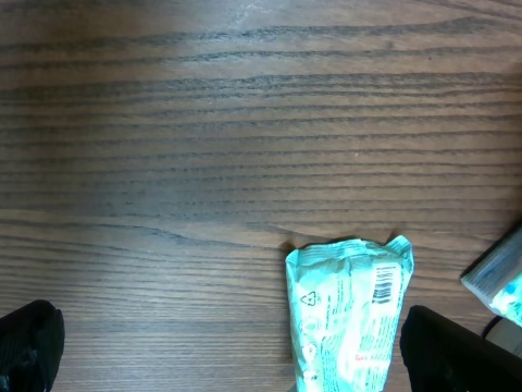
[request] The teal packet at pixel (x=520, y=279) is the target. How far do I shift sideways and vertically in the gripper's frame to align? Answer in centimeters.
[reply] Right: 18.3 cm; down: 7.0 cm
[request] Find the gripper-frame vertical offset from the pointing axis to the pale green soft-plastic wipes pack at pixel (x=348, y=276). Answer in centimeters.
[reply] Down: 5.6 cm
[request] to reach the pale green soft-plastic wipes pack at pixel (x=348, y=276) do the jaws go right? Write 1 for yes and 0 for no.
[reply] 1
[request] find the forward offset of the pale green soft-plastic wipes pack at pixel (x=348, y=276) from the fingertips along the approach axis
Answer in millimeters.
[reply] About 90 mm
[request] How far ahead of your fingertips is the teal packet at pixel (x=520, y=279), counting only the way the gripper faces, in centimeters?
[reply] About 10.3 cm
